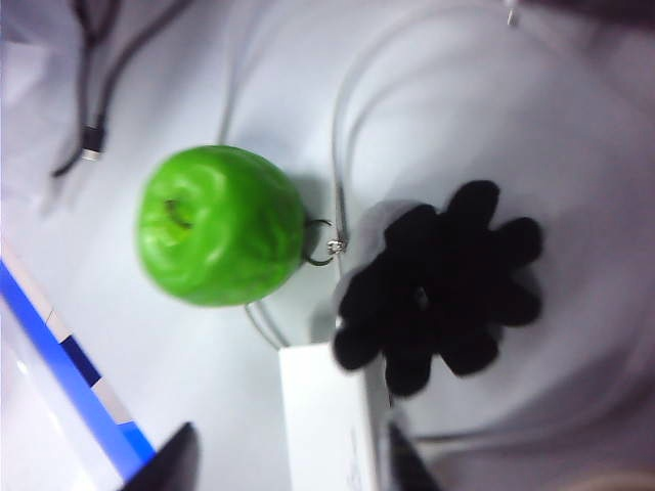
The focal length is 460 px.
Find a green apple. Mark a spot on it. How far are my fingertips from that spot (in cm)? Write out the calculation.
Where the fingertips would meet: pixel (289, 425), depth ≈ 9.6 cm
Green apple: pixel (221, 215), depth ≈ 19.5 cm
Forward = object depth − fingertip depth = 19.5 − 9.6 = 9.9 cm
Right of the fingertips ≈ -3.8 cm
Down from the fingertips ≈ -4.9 cm
Distance = √(forward² + right² + down²) = √(9.9² + (-3.8)² + (-4.9)²) = 11.7 cm
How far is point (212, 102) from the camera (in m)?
0.29
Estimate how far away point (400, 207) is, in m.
0.23
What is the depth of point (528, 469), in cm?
19.6
